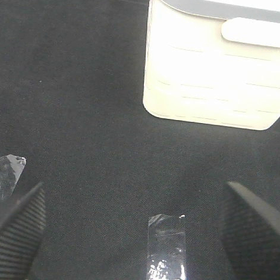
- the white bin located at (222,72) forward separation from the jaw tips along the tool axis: 10.7in
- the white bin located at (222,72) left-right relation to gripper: right
